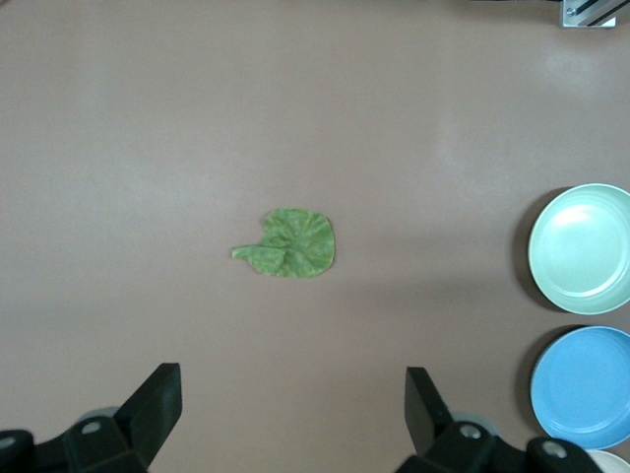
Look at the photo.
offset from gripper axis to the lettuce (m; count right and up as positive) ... -0.026, 0.021
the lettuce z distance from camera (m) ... 0.564
